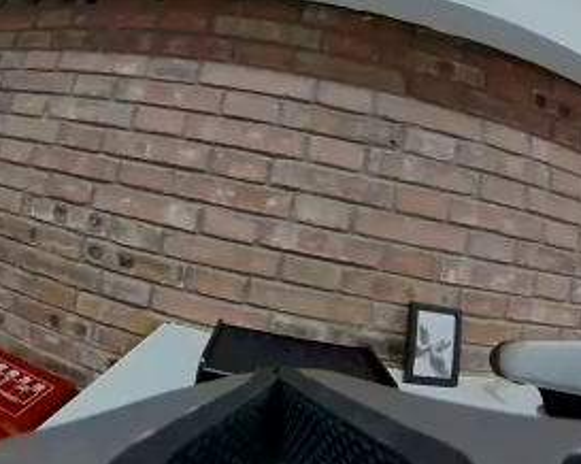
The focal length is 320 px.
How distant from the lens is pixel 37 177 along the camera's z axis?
592mm

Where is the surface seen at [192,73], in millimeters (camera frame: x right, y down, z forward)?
(-198, -322, 586)

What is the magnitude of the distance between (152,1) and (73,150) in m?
0.381

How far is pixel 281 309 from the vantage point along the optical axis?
0.610 metres

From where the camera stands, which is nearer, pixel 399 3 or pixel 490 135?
pixel 399 3

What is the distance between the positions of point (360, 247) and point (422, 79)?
366 millimetres

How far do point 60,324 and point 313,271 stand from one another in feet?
1.860

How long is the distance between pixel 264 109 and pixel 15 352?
2.683 ft

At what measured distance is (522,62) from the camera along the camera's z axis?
58.9 cm

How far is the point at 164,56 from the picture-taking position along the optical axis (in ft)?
1.915

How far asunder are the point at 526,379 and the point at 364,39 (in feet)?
2.105

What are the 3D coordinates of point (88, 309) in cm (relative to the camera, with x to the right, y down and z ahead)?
(-42.7, 17.3, 60.6)

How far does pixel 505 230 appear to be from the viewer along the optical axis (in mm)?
608

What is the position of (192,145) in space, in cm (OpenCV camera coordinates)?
(-19.1, -16.8, 59.4)

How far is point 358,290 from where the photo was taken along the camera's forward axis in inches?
24.01

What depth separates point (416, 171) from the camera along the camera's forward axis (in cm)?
60.1

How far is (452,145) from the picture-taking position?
599 mm

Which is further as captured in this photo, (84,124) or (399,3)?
(84,124)

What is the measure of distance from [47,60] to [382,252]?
87.1 centimetres

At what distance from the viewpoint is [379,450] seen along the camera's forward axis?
2.74 inches
